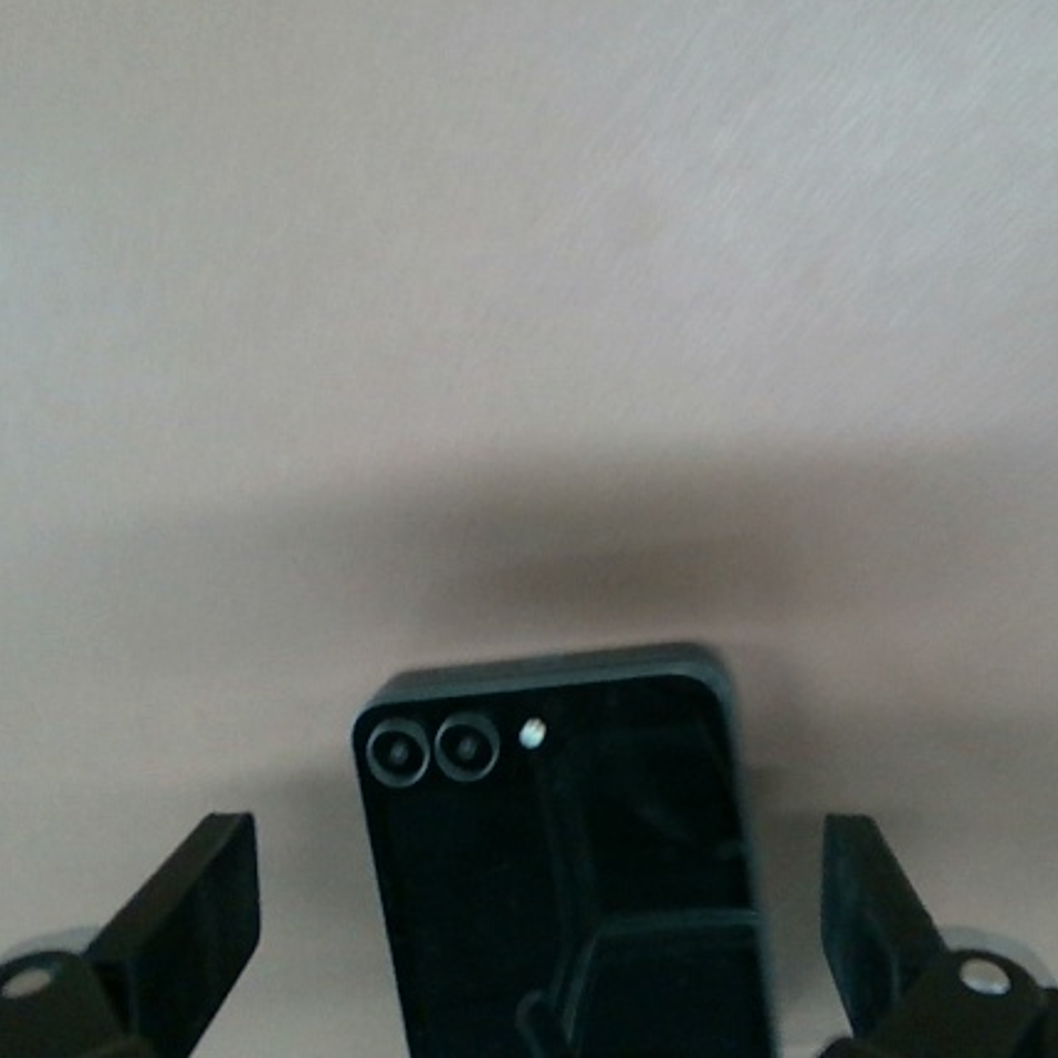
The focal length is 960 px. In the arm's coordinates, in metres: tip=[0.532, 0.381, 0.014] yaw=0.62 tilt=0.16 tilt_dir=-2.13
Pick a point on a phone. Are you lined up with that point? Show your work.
Phone: pixel (552, 799)
Going straight down, the gripper lands at: (547, 821)
Offset right in the picture ≈ 0.000 m
Offset up in the picture ≈ 0.004 m
Picture right, in the arm's axes = (cos(yaw), sin(yaw)) = (cos(0.62), sin(0.62)) = (0.814, 0.581)
Picture up, in the arm's axes = (-sin(yaw), cos(yaw)) = (-0.581, 0.814)
Move = offset right * picture right + offset up * picture up = 0.000 * (0.814, 0.581) + 0.004 * (-0.581, 0.814) = (-0.002, 0.003) m
Target = tip + move = (0.532, 0.381) + (-0.002, 0.003) = (0.530, 0.384) m
Distance to move = sqrt((-0.002)^2 + 0.003^2) = 0.004 m
Lined up (within 0.02 m)? 0.004 < 0.02, so yes
